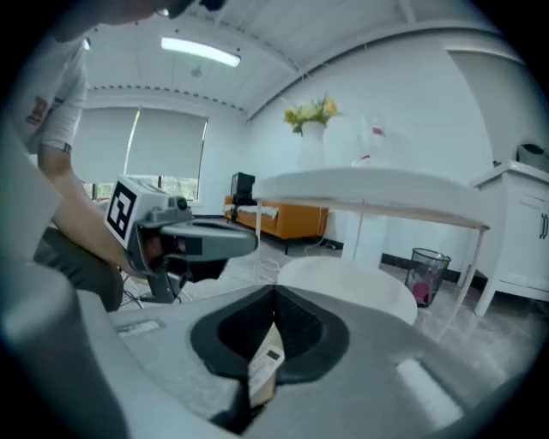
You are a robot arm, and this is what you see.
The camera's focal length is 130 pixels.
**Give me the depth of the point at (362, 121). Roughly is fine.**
0.9 meters.

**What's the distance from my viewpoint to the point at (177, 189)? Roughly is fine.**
2.5 meters.

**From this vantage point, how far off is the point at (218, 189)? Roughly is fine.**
3.0 meters.

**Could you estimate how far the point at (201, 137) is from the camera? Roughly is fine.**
2.6 meters.

